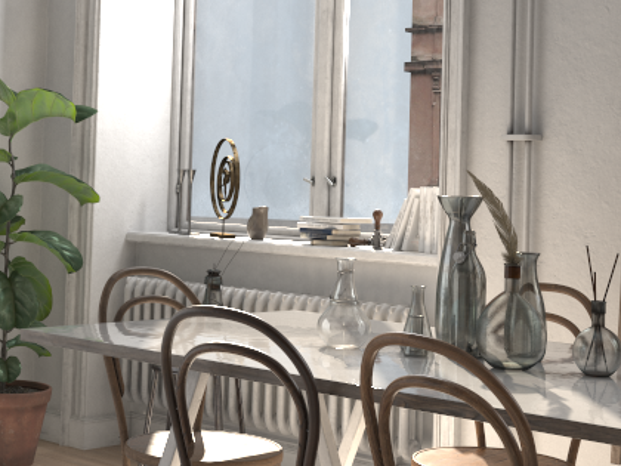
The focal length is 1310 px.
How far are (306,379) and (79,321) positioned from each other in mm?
3215

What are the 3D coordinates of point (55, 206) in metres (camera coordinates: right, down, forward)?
(-1.15, -0.12, 5.86)

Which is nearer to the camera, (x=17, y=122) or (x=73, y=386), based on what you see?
(x=17, y=122)

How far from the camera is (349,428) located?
385cm

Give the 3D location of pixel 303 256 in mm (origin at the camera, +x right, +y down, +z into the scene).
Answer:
(-30, 93, 5308)

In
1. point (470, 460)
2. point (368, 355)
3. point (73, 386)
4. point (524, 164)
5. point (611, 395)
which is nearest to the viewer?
point (368, 355)

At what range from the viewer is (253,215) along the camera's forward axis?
5.49 m

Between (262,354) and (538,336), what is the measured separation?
2.13ft

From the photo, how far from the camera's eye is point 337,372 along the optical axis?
9.39 ft

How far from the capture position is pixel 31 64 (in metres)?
5.84

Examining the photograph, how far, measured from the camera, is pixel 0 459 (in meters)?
5.23

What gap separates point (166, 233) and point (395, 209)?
1.15 m

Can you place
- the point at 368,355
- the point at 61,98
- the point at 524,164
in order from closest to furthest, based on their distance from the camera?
the point at 368,355
the point at 524,164
the point at 61,98

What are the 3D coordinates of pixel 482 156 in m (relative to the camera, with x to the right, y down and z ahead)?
(0.57, -0.26, 4.46)

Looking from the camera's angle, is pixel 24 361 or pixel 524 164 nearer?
pixel 524 164

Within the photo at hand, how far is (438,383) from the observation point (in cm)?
241

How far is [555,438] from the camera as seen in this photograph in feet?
14.2

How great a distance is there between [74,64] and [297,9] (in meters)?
1.02

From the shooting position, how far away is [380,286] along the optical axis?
5071 mm

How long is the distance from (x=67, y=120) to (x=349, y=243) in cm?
150

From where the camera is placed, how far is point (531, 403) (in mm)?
2575

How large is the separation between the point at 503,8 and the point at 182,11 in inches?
80.5

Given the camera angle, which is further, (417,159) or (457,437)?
(417,159)
